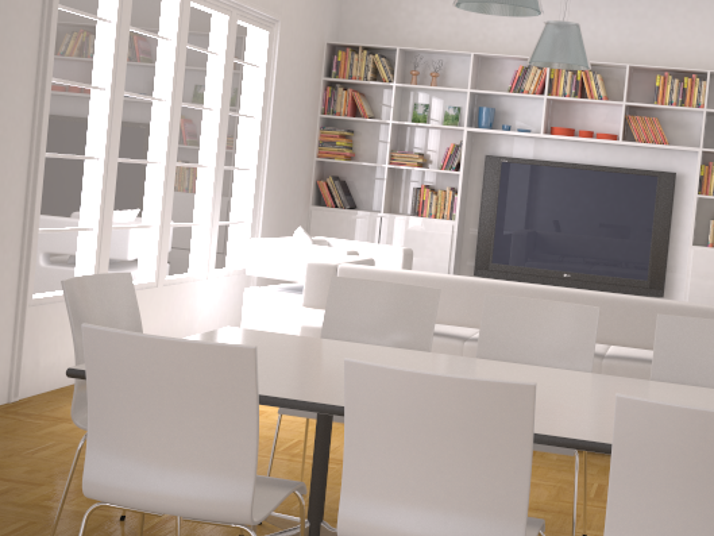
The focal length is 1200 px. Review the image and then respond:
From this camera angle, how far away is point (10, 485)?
494 cm

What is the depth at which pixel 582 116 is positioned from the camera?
33.6ft

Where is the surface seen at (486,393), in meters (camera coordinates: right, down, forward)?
(0.31, 0.30, 2.82)

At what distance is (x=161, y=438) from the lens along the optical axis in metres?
3.14

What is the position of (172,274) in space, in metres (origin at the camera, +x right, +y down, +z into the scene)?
(-1.25, 0.04, 8.26)

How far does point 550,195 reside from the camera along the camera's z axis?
405 inches

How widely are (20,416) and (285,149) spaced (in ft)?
14.1

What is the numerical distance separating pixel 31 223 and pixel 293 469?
6.54 feet

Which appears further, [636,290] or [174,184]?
[636,290]

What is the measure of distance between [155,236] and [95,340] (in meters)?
4.83

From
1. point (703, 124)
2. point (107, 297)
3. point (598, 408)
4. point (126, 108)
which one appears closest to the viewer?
point (598, 408)

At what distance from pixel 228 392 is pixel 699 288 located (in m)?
7.40

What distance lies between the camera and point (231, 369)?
3025 millimetres

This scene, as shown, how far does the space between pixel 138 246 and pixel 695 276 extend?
4.65 meters

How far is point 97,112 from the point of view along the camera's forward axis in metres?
7.03

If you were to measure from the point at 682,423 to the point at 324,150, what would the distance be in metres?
8.21

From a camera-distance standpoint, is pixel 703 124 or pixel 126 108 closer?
pixel 126 108

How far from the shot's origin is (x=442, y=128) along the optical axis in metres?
10.6

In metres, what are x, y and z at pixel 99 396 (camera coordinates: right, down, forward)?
(-0.66, 0.33, 3.18)

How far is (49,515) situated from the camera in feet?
15.1

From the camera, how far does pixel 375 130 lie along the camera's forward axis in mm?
10779

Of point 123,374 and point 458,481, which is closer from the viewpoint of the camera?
point 458,481

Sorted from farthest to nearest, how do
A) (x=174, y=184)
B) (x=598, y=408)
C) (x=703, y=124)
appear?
(x=703, y=124), (x=174, y=184), (x=598, y=408)
